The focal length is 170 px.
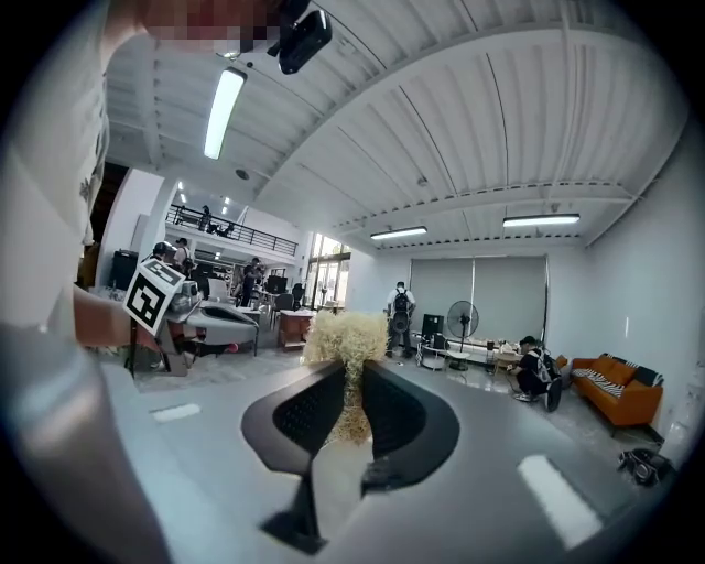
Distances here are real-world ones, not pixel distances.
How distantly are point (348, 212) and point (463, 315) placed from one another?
10.009ft

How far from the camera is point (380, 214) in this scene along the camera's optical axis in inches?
116.25

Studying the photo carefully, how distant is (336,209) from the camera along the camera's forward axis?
2997 mm

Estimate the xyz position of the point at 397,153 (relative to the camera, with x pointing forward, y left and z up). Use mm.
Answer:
(1524, -449, 1357)

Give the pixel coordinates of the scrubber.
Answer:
[346,344]

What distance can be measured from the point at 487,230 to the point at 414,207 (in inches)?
64.89

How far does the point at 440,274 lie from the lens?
3936mm

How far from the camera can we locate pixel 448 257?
3.760 m

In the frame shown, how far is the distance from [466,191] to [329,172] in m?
1.859

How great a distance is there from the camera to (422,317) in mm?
4087

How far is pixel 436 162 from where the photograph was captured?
60.02 inches

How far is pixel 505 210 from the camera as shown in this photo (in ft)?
6.399

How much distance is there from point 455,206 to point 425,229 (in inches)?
24.08

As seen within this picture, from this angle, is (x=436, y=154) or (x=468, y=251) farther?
(x=468, y=251)

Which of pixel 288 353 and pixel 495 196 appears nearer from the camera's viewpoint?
pixel 495 196

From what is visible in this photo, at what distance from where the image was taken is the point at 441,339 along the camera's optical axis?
2.767 meters

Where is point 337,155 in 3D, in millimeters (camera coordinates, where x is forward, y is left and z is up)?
(1664, 209, 1427)

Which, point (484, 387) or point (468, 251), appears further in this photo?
point (468, 251)
